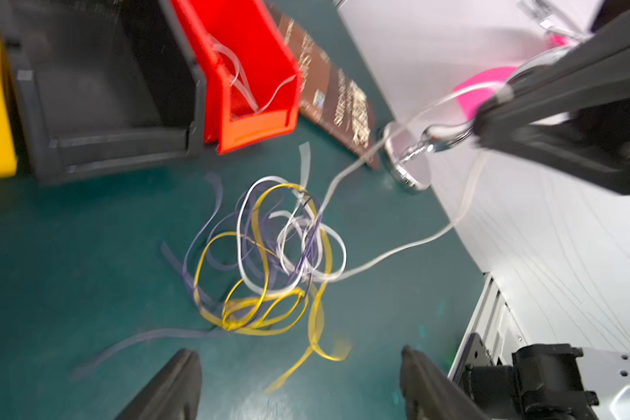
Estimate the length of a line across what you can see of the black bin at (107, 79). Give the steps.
Actual size ≈ 12.8 cm
Opposite edges: (8, 72), (177, 18)
Apparent size = √((177 − 8)² + (72 − 18)²) = 177 px
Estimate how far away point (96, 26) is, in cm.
28.3
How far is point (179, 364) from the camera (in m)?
0.085
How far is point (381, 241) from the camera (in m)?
0.452
